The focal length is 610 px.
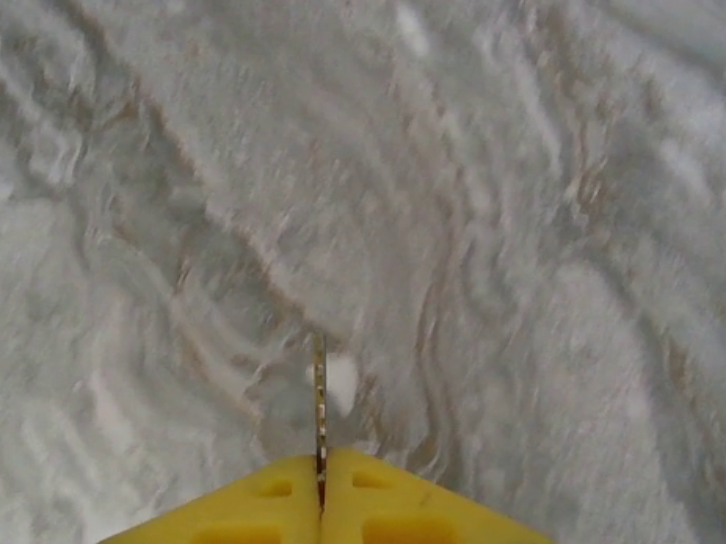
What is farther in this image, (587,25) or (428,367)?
(587,25)

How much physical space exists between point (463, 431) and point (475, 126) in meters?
0.141

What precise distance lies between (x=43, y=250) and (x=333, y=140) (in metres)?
0.125

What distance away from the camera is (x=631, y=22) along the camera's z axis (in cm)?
35.6

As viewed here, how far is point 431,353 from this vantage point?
24.1 cm

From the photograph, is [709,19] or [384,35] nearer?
[384,35]

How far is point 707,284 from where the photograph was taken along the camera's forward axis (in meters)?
0.298

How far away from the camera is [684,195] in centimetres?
31.6

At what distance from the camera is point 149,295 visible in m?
0.214

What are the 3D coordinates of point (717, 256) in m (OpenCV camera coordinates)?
(0.170, -0.008, 0.307)

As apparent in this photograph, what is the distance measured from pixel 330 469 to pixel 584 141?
267mm

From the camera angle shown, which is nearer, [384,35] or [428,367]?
[428,367]

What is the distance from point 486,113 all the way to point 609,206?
72 millimetres

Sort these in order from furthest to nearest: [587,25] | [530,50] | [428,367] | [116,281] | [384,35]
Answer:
[587,25] > [530,50] > [384,35] > [428,367] > [116,281]

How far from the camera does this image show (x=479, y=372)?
244mm

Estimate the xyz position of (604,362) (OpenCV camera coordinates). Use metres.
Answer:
(0.100, 0.038, 0.264)

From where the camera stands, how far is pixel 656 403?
264mm

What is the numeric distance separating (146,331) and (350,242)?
0.086 metres

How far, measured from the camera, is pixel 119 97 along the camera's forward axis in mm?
239

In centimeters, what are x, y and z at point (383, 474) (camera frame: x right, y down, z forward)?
(0.3, 2.8, 8.5)

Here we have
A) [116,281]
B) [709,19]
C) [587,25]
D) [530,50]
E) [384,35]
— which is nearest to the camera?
[116,281]

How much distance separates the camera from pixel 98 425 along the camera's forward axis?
194 mm

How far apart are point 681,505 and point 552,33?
23.5cm
